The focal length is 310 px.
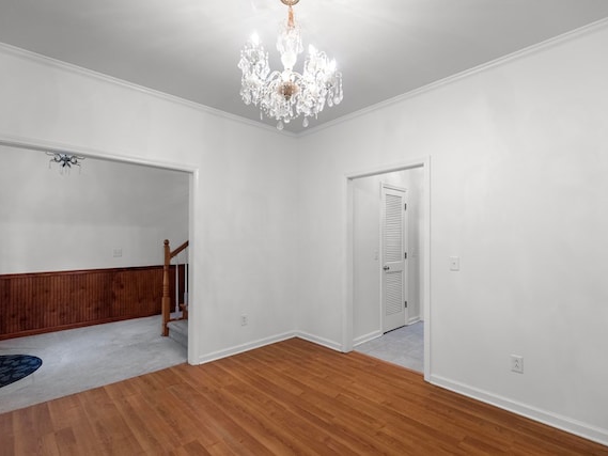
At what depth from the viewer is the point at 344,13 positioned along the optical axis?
80.8 inches

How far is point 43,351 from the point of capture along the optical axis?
3.80m

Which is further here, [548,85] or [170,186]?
[170,186]

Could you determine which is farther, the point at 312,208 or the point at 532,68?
the point at 312,208

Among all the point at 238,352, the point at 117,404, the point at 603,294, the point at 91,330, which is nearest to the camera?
the point at 603,294

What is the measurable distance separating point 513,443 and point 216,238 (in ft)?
10.5

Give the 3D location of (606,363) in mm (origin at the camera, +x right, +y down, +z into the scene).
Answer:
(2071, 930, 2127)

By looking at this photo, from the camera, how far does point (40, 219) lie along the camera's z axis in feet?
15.3

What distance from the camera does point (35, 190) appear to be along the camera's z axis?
466 centimetres

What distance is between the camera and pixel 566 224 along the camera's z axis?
2300mm

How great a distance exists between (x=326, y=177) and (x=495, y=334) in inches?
99.4

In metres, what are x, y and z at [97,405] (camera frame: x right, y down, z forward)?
(-1.74, 1.50, 2.58)

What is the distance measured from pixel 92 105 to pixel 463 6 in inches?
122

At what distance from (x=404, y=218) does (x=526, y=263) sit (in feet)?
8.54

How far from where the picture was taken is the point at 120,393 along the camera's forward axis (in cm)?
278

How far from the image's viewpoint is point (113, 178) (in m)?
5.40

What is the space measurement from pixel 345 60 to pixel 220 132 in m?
1.77

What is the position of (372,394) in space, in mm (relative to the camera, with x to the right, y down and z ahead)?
(611, 1495, 2764)

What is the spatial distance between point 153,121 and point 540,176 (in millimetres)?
3564

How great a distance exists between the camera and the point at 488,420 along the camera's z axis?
2.38 meters

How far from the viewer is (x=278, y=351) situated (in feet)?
12.5

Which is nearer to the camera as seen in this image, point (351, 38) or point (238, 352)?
point (351, 38)

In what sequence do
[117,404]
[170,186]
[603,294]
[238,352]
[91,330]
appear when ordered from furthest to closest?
[170,186], [91,330], [238,352], [117,404], [603,294]
